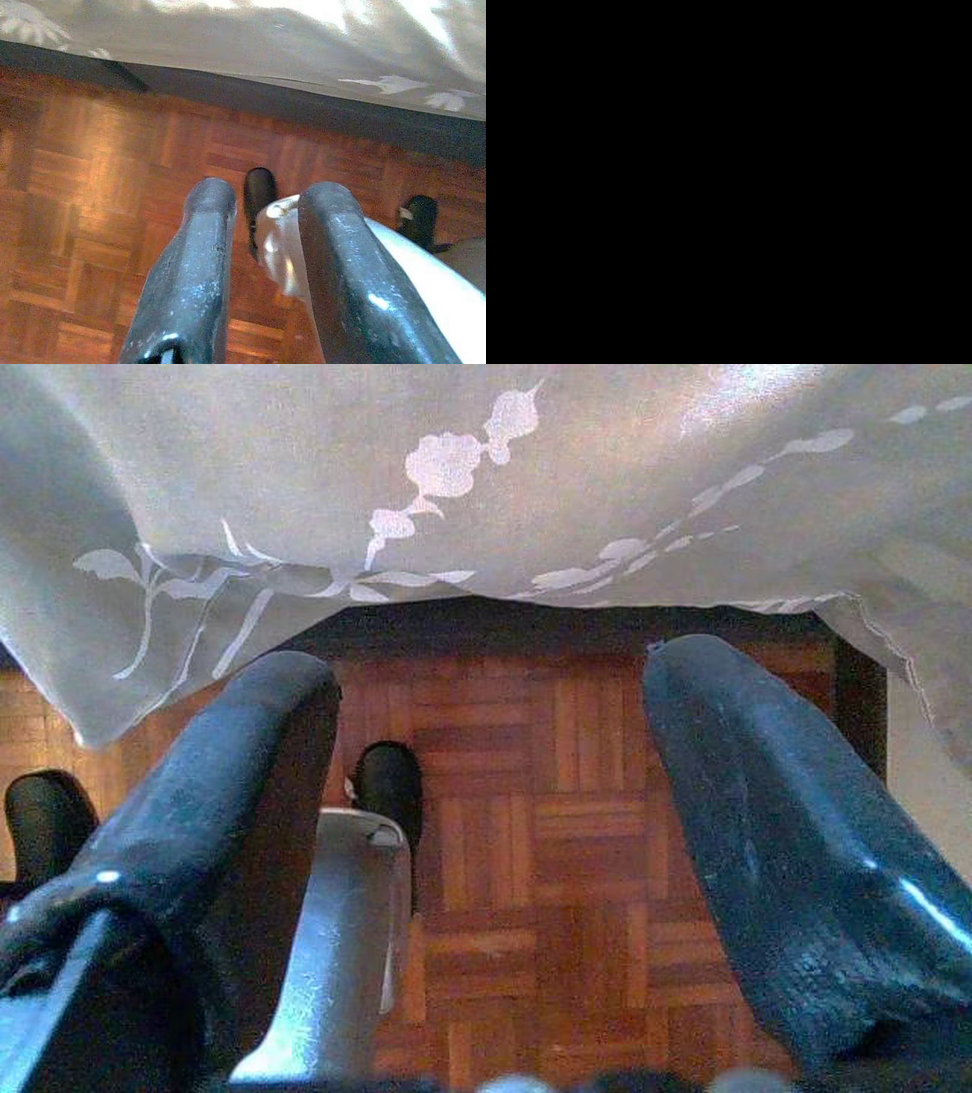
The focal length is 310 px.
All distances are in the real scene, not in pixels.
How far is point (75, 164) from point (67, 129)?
77 millimetres

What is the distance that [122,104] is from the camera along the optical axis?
0.648 meters

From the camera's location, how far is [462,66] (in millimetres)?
262

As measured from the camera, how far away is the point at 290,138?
645 millimetres

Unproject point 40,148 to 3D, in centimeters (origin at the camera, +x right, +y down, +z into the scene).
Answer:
(-45.2, -7.7, 66.2)

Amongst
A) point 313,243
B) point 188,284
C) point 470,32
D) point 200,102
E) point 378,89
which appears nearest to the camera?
point 188,284

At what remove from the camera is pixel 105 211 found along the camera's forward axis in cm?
66.7

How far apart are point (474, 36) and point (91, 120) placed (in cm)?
66.1

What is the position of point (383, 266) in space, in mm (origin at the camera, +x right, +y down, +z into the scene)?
(28, 17, 61)

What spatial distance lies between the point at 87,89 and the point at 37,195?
0.263 metres

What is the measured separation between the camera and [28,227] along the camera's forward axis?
0.677 m

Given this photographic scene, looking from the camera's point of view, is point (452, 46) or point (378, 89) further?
point (378, 89)

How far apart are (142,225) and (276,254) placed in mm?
466

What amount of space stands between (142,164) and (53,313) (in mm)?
402

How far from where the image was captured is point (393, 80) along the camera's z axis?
0.988ft

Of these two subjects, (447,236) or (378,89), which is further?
(447,236)

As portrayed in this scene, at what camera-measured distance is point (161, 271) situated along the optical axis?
6.2 cm

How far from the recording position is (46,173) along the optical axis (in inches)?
26.19

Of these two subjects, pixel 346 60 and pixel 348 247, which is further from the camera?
pixel 346 60

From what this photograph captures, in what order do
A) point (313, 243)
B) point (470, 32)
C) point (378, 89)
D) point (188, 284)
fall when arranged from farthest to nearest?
point (378, 89)
point (470, 32)
point (313, 243)
point (188, 284)

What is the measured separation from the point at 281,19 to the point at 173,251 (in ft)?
0.798

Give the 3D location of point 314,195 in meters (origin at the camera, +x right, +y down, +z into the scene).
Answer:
(0.020, 0.004, 0.088)

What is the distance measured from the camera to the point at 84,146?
659 mm
